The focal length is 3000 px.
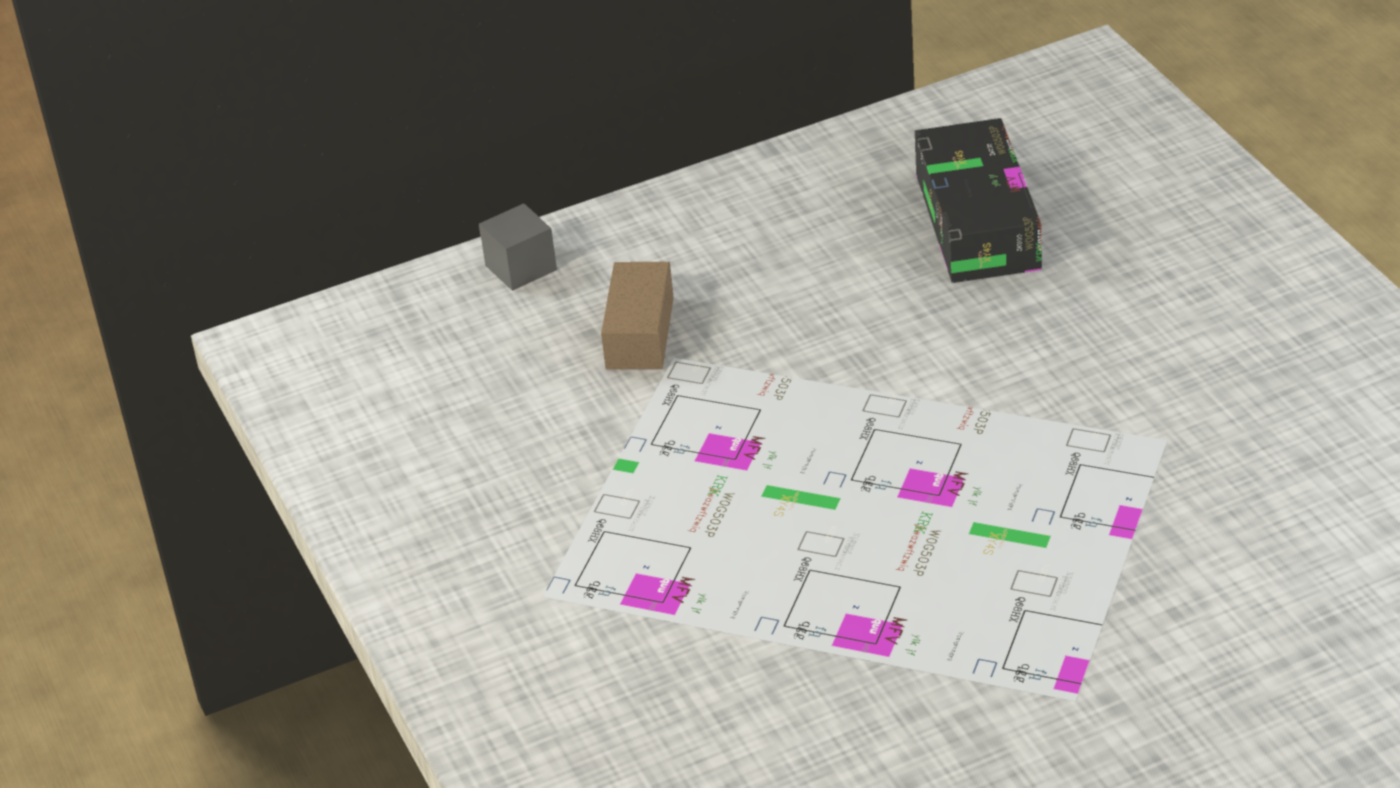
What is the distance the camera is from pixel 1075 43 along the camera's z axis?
200.2 centimetres

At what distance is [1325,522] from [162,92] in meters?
0.90

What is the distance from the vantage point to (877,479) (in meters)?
1.69

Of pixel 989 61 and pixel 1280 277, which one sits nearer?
pixel 1280 277

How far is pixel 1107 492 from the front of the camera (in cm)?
166.3

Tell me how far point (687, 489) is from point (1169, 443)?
0.895ft

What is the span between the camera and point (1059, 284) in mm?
1808

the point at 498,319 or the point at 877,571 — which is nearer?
the point at 877,571

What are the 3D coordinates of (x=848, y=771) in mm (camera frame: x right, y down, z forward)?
(75, 191, 1520)

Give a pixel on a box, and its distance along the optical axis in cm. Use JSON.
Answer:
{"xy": [637, 315], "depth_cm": 177.0}

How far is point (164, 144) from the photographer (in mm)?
2120

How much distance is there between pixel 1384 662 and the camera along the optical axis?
1549 mm

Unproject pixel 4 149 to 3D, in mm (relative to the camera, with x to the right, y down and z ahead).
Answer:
(-718, -252, 3098)

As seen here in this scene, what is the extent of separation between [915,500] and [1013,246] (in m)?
0.21

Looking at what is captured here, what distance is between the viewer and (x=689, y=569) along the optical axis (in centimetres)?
164.2

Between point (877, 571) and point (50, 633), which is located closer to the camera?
point (877, 571)

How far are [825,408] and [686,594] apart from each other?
0.552ft

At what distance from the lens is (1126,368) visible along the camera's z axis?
174.3 centimetres
